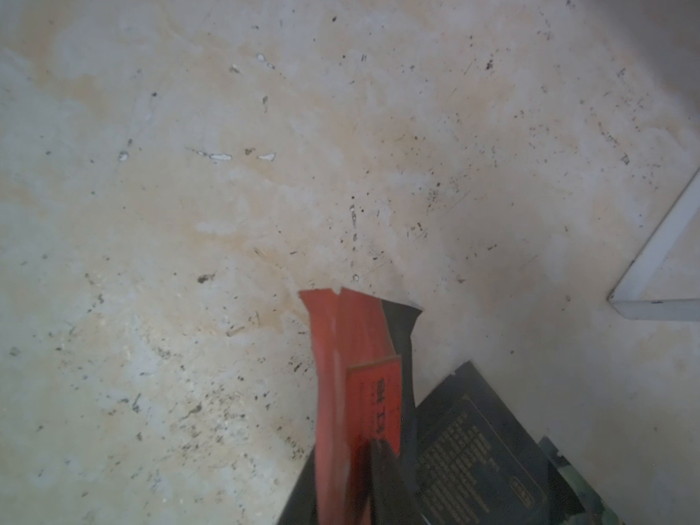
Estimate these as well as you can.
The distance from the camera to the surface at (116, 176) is 13.5 cm.
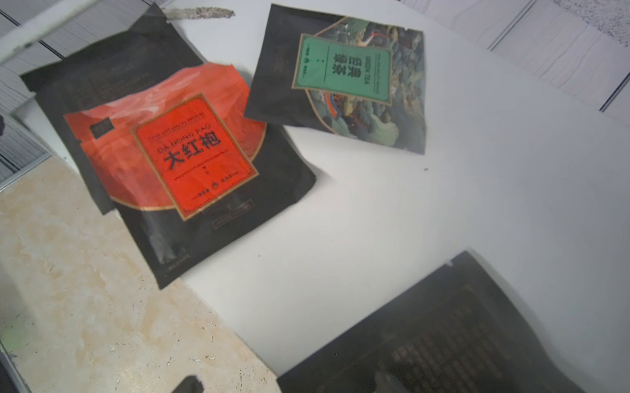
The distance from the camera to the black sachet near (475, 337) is 10.1 cm.
